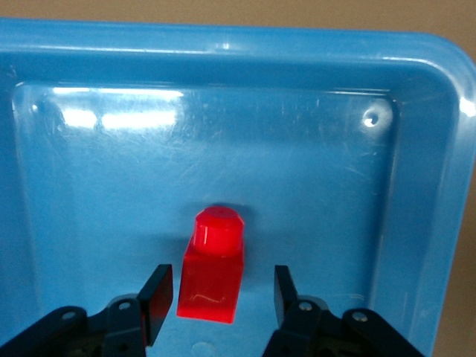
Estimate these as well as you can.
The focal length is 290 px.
[INFO] the small bright red plastic block at <213, 258> actual length (cm): 6.0
[INFO] the small bright red plastic block at <213, 258>_width (cm): 3.0
[INFO] dist the blue tray at <332, 135> to the small bright red plastic block at <213, 258> (cm): 9.4
